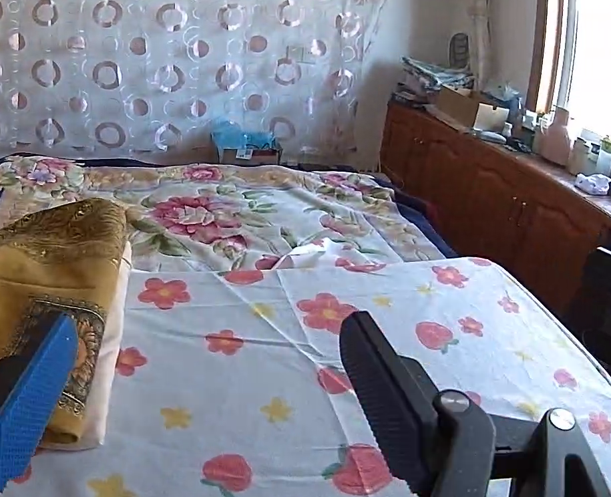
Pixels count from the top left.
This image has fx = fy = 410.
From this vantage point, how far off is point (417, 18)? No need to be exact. Approx. 199 cm
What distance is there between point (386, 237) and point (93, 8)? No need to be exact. Approx. 160 cm
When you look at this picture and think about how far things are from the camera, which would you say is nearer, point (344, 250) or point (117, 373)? Point (117, 373)
